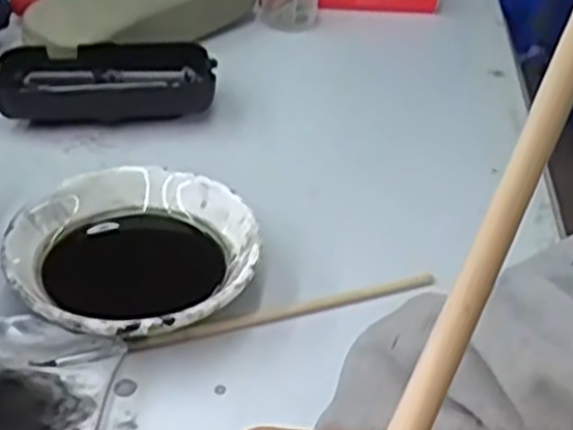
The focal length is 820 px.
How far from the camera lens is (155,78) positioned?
44.5 centimetres

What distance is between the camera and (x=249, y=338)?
0.30m

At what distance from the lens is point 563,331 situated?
0.624 feet

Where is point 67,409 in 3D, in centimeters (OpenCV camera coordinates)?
(-7.1, 6.4, 26.7)

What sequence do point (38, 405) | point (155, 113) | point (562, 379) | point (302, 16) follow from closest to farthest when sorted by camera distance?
point (562, 379) < point (38, 405) < point (155, 113) < point (302, 16)

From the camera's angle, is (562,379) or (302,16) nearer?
(562,379)

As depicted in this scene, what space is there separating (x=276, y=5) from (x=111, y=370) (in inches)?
12.05

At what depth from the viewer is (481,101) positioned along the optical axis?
1.720ft

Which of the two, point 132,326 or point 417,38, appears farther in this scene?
point 417,38

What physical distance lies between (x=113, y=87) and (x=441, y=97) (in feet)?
0.73

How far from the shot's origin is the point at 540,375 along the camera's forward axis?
176 millimetres

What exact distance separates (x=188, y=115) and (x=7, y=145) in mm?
91

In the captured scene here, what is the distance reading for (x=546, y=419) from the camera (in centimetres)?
17.7

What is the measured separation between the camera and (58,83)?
0.44 metres

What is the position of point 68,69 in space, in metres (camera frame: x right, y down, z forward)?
(-0.117, -0.078, 0.442)

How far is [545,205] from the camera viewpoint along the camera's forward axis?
15.40 inches

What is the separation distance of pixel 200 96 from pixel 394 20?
0.666 feet

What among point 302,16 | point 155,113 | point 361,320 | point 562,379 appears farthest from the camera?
point 302,16

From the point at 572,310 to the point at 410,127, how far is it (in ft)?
1.29

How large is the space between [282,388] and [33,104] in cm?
21.8

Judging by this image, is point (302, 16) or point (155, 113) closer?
point (155, 113)

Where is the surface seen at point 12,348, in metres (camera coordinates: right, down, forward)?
(-0.096, 0.047, 0.285)

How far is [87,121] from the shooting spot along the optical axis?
0.42 meters
